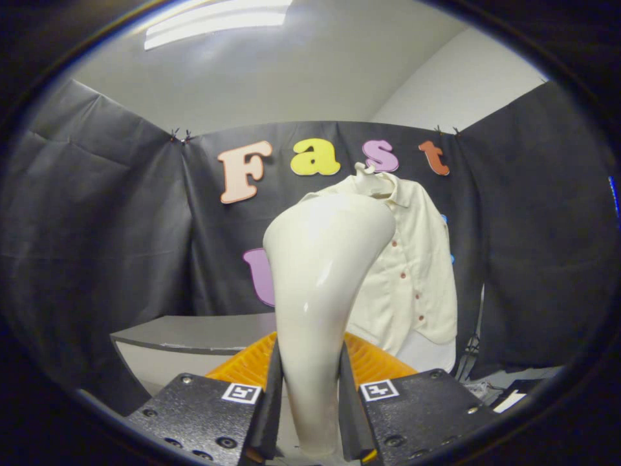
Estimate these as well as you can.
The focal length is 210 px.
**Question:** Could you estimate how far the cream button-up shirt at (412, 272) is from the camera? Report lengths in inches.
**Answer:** Roughly 20.9 inches from the viewpoint.

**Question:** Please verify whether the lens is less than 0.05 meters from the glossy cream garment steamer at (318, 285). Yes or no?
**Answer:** No.

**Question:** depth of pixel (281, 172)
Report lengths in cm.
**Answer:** 92.5 centimeters, roughly.

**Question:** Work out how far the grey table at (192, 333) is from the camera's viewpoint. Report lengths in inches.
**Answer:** I'd say 16.4 inches.

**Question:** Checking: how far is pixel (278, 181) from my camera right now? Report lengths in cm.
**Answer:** Estimated at 91.3 centimeters.

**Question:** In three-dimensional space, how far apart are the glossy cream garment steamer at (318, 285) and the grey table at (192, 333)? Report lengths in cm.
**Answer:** Roughly 50.4 centimeters.

